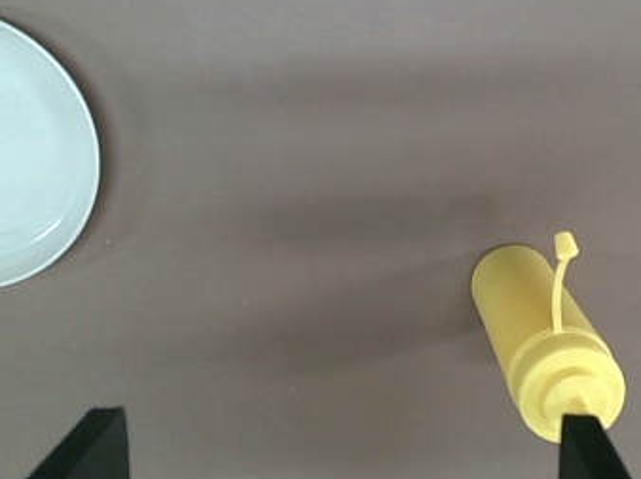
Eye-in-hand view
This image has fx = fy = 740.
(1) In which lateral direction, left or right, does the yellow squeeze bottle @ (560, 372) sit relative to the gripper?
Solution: Right.
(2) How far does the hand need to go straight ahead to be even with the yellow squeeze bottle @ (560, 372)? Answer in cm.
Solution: 23.2 cm.
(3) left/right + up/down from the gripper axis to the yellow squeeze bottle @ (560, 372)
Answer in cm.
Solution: 10.2 cm to the right; 8.4 cm down.
